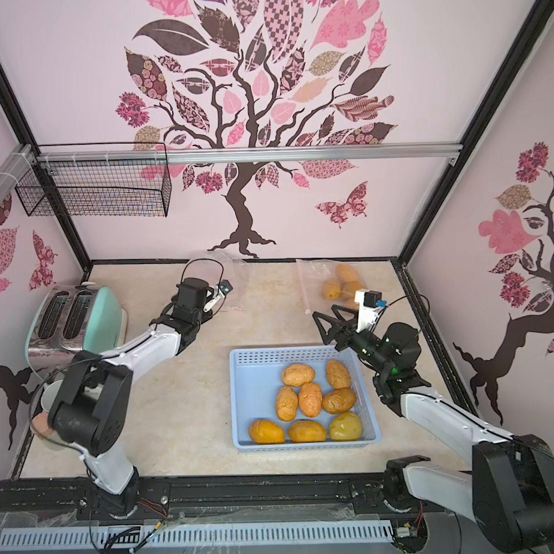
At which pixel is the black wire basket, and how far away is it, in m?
(132, 188), 0.803 m
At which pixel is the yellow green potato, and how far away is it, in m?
(347, 424), 0.822 m
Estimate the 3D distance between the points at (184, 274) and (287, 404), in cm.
42.0
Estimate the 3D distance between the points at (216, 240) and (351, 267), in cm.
48.1
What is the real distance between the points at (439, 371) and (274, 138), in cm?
81.1
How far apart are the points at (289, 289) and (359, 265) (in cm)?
28.7
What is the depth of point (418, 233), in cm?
115.3
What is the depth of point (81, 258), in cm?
121.5
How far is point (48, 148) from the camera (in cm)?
93.7
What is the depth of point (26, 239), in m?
0.866
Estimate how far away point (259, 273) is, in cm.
120.1
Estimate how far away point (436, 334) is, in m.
1.093
